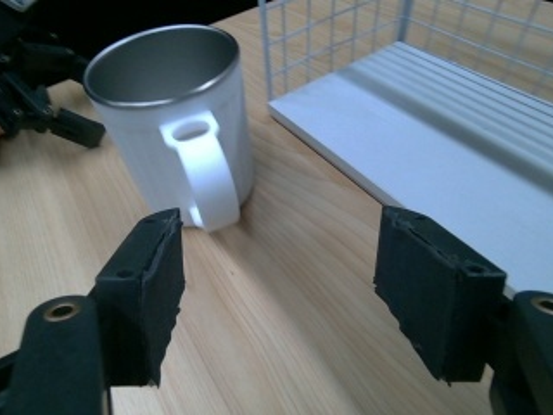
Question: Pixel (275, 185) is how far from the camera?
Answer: 27.4 cm

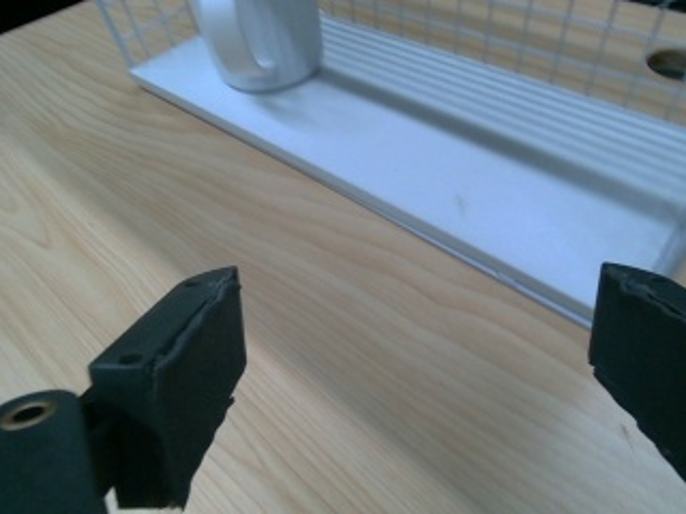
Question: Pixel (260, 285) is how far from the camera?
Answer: 24.8 cm

